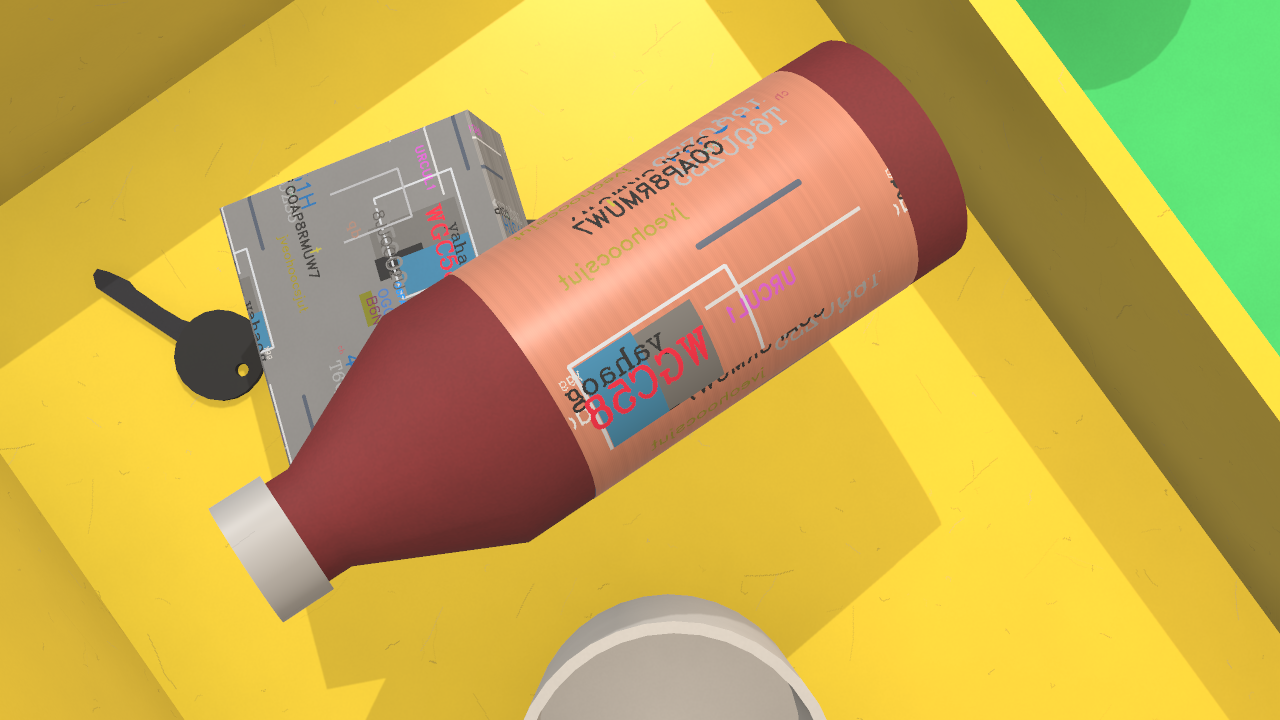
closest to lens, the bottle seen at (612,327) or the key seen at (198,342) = bottle
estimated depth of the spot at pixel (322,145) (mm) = 506
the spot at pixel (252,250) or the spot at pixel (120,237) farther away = spot at pixel (120,237)
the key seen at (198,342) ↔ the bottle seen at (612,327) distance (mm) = 192
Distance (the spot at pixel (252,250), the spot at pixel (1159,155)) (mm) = 274
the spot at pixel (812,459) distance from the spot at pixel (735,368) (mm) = 137
